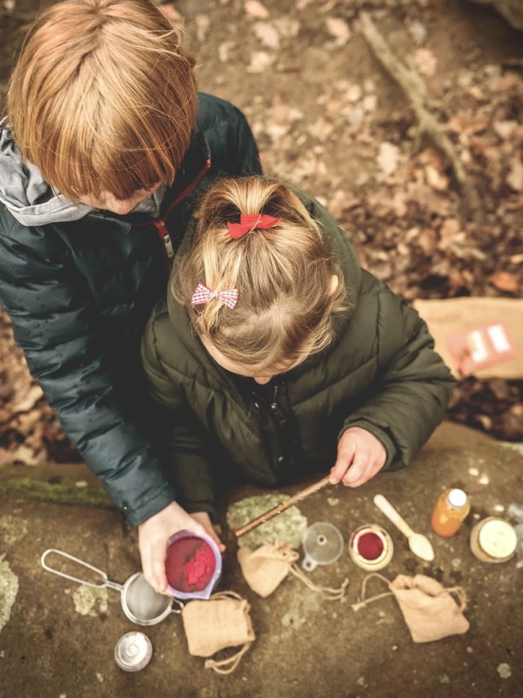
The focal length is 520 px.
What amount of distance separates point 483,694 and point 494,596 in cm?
35

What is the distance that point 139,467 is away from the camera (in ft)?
7.30

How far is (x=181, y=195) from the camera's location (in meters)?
2.00

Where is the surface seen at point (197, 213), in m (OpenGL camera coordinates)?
(-0.22, 0.47, -1.80)

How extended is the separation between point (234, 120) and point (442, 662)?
2.35 meters

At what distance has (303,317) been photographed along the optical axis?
65.2 inches

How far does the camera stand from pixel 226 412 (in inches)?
88.7

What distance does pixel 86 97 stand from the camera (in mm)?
1350

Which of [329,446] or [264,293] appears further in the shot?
[329,446]

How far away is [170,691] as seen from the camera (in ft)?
6.58

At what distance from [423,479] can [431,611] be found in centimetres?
57

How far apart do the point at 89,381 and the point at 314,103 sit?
3391 mm

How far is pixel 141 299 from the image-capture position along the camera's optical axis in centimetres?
234

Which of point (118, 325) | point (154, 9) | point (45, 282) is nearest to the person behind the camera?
point (154, 9)

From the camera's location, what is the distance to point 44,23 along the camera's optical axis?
1.41 metres

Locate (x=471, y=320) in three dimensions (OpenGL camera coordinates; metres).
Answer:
(1.47, 0.20, -3.66)

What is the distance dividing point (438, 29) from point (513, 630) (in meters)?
4.58

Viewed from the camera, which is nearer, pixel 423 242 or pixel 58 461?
pixel 58 461

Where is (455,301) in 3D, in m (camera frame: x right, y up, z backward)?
(1.37, 0.34, -3.71)

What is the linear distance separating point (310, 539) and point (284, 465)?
35 centimetres

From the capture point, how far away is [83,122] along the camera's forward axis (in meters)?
1.36

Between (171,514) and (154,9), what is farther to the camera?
(171,514)

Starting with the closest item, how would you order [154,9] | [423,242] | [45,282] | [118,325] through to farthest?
[154,9] → [45,282] → [118,325] → [423,242]
